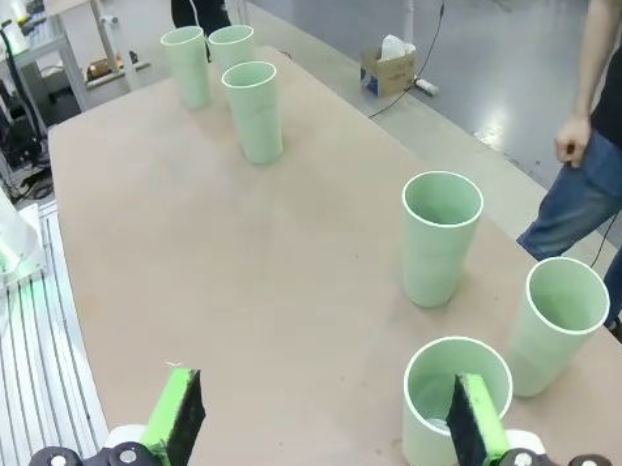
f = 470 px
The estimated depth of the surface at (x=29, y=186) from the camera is 233.4 centimetres.
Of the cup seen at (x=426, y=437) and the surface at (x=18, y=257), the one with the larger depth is the surface at (x=18, y=257).
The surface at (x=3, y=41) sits 180.3 centimetres from the camera.
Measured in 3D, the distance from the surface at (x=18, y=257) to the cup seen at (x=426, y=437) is 90.7 centimetres.
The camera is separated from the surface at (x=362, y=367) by 53.4 centimetres.
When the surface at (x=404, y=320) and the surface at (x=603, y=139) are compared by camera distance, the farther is the surface at (x=603, y=139).
